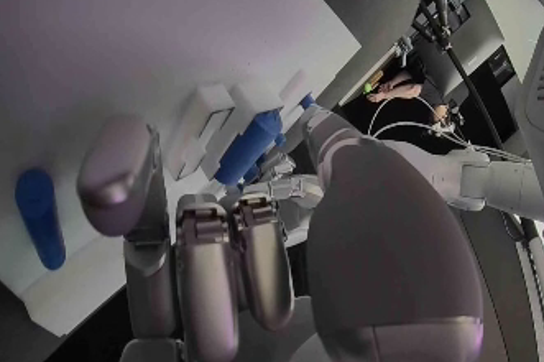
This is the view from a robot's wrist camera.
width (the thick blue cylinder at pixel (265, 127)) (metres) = 0.019
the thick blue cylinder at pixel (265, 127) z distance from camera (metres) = 0.142
